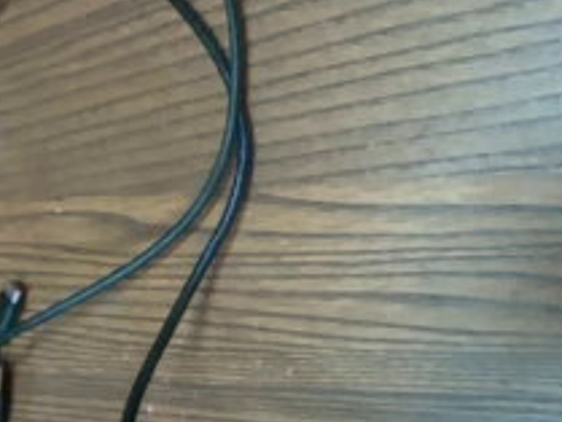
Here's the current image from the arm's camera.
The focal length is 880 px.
Input: Depth reading at the spot at (x=552, y=149), in inches? Leave out the unit.
Output: 10.7
Input: Depth reading at the spot at (x=334, y=267), in inches? Leave out the unit.
Output: 12.1
Input: Depth reading at the spot at (x=82, y=9), in inches? Leave out the unit.
Output: 13.5
Input: Depth reading at the spot at (x=256, y=259), in inches? Leave out the unit.
Output: 12.6
Input: Depth reading at the spot at (x=372, y=71), in inches? Leave out the unit.
Output: 11.6
Input: Depth reading at the spot at (x=488, y=420), in inches? Leave out the unit.
Output: 11.4
Input: The spot at (x=82, y=9) from the spot at (x=372, y=71), distance, in inches? Leave out the unit.
Output: 4.8
Input: What's the straight distance from the spot at (x=256, y=259) over to the spot at (x=552, y=149), in inches? Leave out the unit.
Output: 4.4
